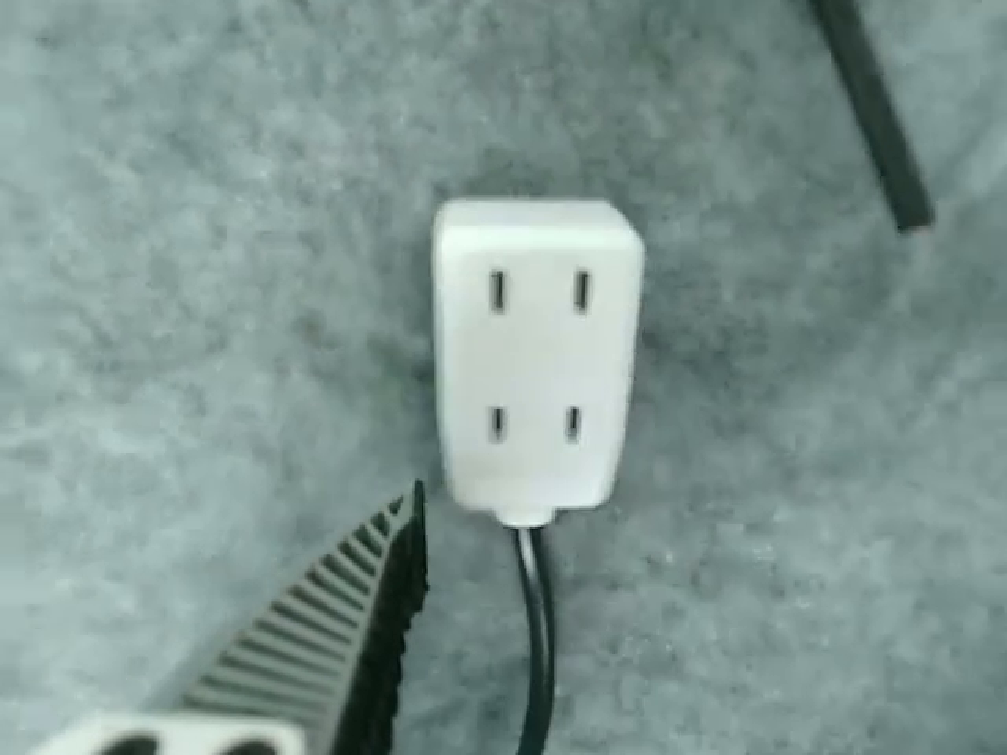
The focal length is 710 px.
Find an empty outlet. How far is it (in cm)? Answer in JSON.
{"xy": [535, 354], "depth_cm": 10.3}
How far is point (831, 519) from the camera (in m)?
0.133
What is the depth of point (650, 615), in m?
0.147
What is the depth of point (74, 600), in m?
0.150
